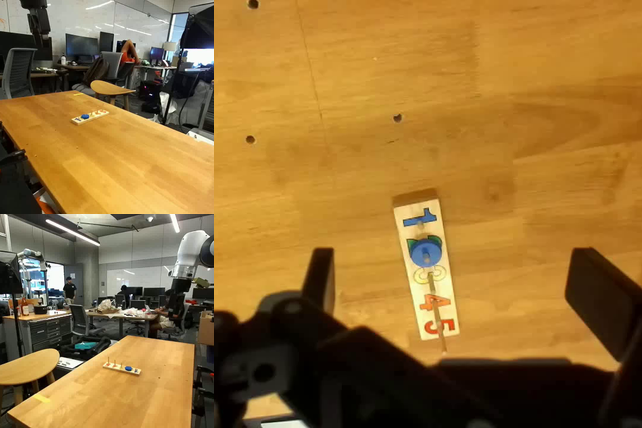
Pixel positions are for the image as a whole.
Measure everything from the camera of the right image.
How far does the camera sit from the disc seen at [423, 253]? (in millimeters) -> ~533 mm
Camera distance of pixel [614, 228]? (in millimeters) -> ~568 mm
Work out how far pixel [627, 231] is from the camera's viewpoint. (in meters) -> ~0.573 m
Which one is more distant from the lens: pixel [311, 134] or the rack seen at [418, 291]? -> the rack seen at [418, 291]
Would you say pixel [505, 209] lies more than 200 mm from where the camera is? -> yes
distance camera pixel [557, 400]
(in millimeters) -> ~88 mm
